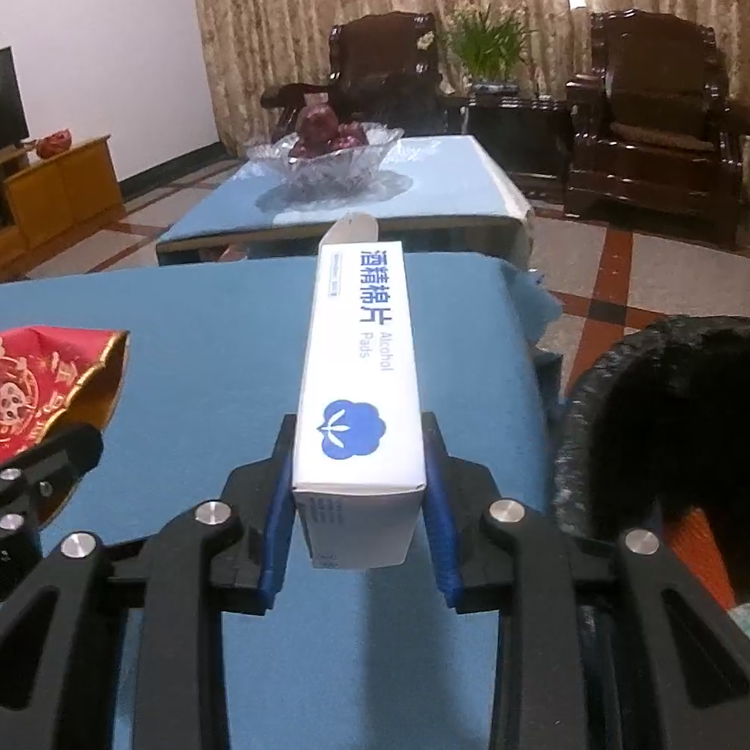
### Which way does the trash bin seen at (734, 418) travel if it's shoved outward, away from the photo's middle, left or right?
Right

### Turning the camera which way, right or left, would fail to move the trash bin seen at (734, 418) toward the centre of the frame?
Left

